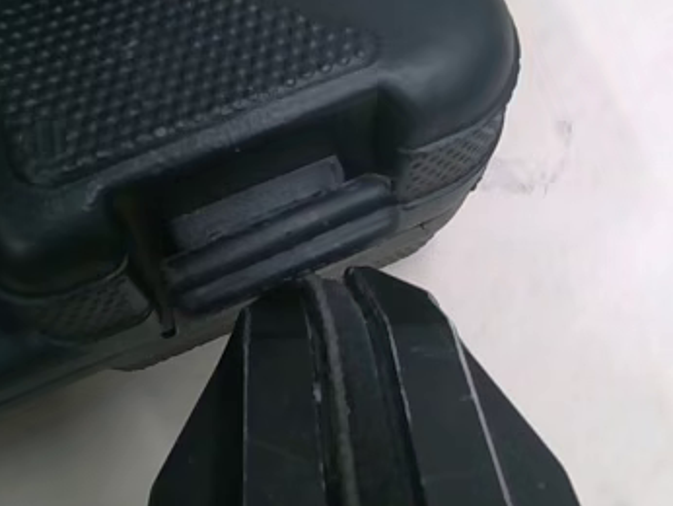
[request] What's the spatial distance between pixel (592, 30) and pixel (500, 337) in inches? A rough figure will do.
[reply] 3
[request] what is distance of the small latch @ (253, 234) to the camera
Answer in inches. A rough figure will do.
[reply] 4
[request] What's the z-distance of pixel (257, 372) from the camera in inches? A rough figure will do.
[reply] 3
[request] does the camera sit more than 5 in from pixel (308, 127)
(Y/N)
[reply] N
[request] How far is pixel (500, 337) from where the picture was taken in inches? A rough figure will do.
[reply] 5
